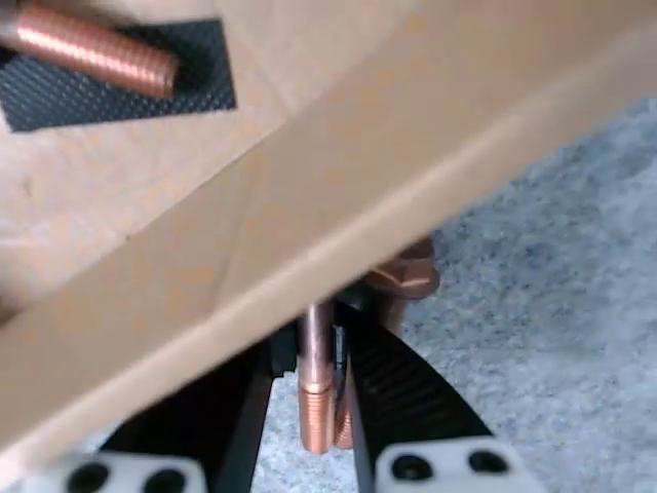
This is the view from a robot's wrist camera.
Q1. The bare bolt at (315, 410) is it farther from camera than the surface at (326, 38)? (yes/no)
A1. Yes

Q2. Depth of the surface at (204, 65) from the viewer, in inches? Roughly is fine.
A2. It's about 4 inches away.

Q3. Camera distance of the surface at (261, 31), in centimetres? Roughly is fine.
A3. It's roughly 10 centimetres from the lens.

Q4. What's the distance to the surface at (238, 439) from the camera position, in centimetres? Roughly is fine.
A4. Close to 9 centimetres.

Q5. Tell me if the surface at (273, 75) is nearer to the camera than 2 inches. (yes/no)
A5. No

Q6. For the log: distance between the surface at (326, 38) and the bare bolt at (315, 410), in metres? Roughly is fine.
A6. I'd say 0.09 metres.

